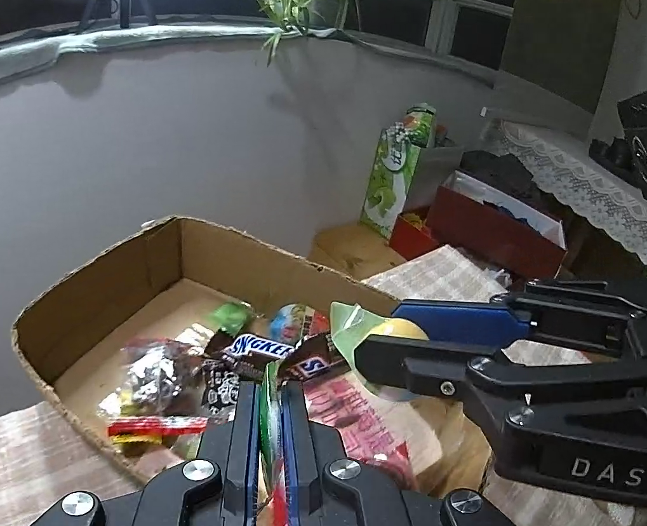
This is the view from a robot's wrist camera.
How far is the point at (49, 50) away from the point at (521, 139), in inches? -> Approximately 47.3 inches.
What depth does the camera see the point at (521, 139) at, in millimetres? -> Approximately 1065 millimetres.
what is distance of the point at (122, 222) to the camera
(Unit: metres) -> Approximately 0.558 metres.
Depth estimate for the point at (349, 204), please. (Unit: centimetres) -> Approximately 90.9 centimetres.
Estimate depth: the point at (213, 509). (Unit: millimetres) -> Approximately 65 millimetres.
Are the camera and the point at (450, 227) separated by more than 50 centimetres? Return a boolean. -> True
